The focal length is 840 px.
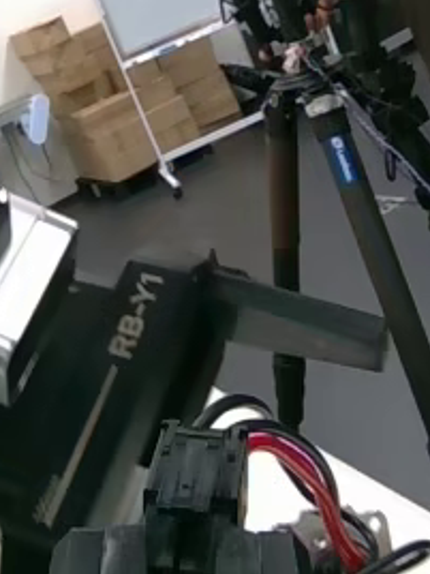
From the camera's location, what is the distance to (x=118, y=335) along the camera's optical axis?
252 mm

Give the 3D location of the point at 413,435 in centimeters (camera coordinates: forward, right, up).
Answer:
(208.9, 47.1, -34.4)

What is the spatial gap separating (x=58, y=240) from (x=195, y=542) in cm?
11.3

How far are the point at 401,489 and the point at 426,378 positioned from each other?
1007 mm

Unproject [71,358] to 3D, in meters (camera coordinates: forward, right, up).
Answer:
(0.248, -0.041, -0.020)

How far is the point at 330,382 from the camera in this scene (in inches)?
95.74

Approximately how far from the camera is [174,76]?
182.30 inches

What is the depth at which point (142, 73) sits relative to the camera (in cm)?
457.2

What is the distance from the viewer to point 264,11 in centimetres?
105.2

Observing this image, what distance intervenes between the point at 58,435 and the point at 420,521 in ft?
1.82

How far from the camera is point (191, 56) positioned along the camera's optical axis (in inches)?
182.71

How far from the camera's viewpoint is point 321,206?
3.58m

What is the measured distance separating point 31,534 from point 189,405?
0.214ft

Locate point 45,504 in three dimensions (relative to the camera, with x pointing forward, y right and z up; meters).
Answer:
(0.235, -0.045, -0.057)

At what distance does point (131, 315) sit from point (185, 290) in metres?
0.02

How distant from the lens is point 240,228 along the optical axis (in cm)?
366.9

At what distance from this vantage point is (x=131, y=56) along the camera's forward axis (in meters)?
4.40

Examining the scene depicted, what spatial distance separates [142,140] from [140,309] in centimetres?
449.0
